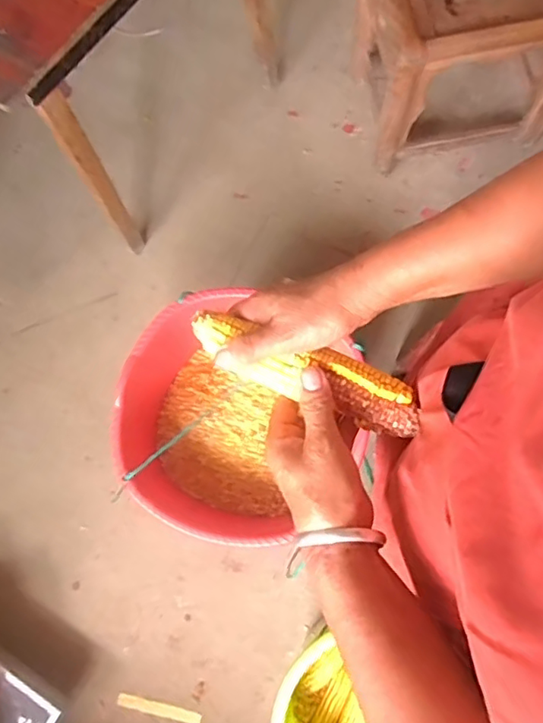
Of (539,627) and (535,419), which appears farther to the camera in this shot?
(535,419)

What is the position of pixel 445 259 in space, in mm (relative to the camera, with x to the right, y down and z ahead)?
(115, -68, 369)

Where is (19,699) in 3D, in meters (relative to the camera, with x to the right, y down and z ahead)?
(-0.495, 0.663, 1.149)

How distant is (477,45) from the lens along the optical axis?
1.047 m

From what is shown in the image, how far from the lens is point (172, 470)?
120.6 centimetres

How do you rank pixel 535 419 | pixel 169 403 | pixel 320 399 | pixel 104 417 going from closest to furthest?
1. pixel 535 419
2. pixel 320 399
3. pixel 169 403
4. pixel 104 417

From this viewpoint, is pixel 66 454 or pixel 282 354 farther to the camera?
pixel 66 454

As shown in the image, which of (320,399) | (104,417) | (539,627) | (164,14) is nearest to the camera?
(539,627)

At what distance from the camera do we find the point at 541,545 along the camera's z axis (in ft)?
0.717

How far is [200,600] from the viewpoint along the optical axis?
4.174 ft

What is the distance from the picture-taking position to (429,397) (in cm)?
39.2

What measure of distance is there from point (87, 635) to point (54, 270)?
33.51 inches

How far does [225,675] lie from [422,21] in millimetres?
1380

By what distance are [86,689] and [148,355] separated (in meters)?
0.742

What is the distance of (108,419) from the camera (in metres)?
1.370

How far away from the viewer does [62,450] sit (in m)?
1.340

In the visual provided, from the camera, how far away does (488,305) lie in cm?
46.8

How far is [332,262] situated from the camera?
1454 millimetres

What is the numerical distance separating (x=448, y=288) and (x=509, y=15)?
956mm

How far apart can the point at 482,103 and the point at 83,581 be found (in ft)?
5.117

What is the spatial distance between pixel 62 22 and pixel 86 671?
4.070 ft

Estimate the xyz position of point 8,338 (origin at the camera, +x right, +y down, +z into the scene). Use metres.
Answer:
(-0.645, -0.059, 1.404)
